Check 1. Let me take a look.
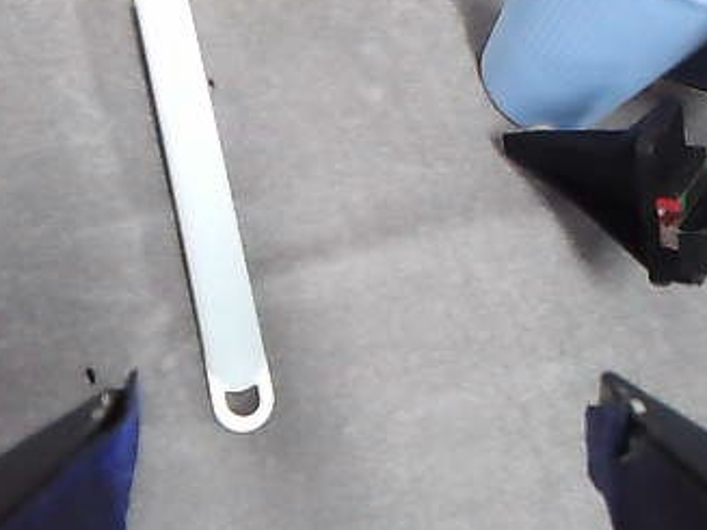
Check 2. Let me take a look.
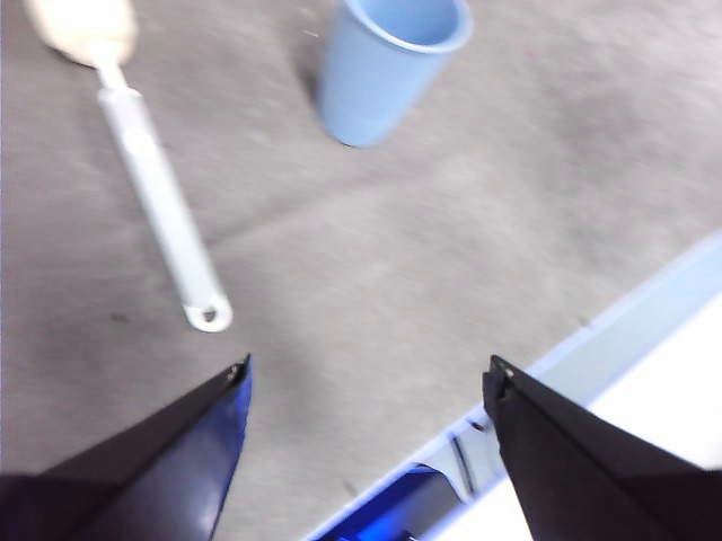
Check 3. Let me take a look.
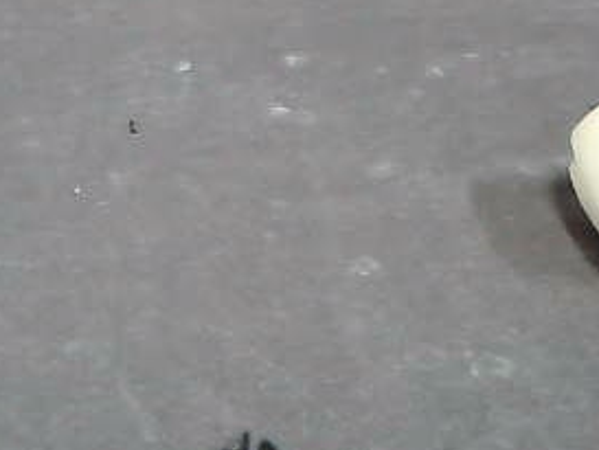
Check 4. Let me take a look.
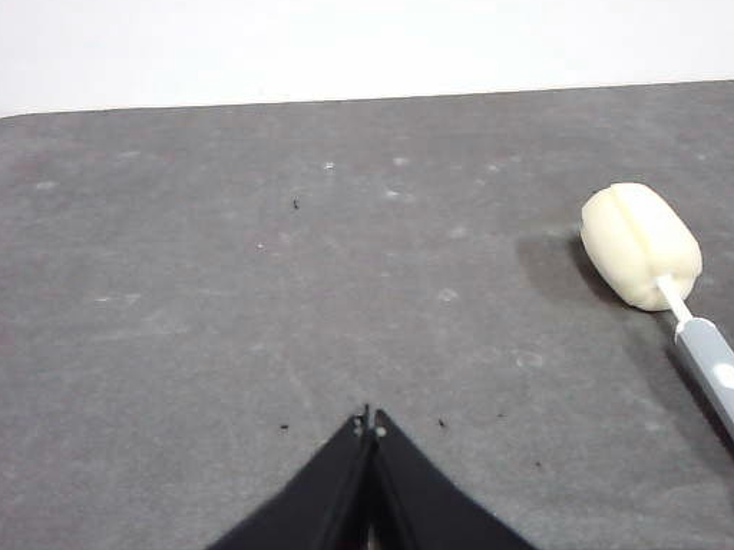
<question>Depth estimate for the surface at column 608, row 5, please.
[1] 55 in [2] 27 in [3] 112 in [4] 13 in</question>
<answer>2</answer>
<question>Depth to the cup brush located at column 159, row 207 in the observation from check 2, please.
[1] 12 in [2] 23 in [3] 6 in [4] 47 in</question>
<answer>1</answer>
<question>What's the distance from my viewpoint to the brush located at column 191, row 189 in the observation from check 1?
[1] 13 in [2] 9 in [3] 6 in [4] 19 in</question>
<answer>1</answer>
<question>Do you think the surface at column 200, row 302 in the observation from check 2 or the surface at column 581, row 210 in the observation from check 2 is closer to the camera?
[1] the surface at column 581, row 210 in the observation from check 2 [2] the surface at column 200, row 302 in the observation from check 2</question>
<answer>2</answer>
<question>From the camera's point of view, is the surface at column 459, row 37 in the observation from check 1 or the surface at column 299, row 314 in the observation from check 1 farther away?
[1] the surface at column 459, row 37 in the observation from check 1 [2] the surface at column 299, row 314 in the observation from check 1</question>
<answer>1</answer>
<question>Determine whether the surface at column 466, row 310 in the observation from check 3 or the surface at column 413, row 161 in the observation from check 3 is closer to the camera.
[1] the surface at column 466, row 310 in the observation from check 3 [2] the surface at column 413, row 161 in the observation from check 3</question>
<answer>1</answer>
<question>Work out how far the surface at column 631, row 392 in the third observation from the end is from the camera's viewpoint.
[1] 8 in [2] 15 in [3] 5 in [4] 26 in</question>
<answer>2</answer>
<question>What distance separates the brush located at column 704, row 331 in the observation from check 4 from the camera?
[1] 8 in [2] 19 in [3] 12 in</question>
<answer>3</answer>
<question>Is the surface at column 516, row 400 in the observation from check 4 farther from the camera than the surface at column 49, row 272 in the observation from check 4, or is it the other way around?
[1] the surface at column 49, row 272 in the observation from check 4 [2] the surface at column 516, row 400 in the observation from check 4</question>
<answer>1</answer>
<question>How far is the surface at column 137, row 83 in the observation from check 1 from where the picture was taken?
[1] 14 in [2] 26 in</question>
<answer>1</answer>
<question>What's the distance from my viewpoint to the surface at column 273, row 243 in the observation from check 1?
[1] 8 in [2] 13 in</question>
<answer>2</answer>
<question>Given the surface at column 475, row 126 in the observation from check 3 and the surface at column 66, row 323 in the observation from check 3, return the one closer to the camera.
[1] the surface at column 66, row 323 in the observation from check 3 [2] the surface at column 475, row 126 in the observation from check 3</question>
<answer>1</answer>
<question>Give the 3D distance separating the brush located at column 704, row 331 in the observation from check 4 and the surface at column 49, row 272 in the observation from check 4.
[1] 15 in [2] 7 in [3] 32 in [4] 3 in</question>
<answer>1</answer>
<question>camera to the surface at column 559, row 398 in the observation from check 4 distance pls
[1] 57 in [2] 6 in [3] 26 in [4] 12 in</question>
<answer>4</answer>
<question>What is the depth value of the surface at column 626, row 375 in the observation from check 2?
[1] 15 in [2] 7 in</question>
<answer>1</answer>
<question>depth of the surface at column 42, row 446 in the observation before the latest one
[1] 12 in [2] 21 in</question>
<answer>1</answer>
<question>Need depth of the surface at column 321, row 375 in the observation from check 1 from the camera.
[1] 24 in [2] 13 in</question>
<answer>2</answer>
